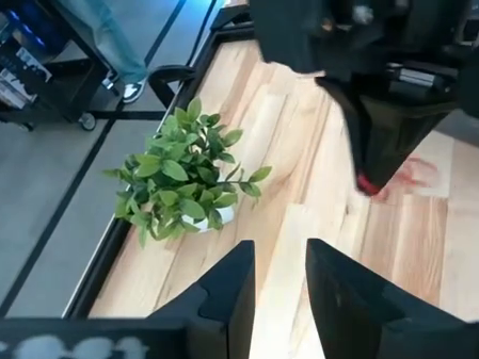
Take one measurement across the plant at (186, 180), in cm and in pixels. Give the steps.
Real size ≈ 15.3 cm
Edge pixels: (136, 225), (241, 131)
Size in the image = √((241 − 136)² + (225 − 131)²) = 141 px
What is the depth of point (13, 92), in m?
2.198
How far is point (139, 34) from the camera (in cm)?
265.6
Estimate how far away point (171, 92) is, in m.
0.652
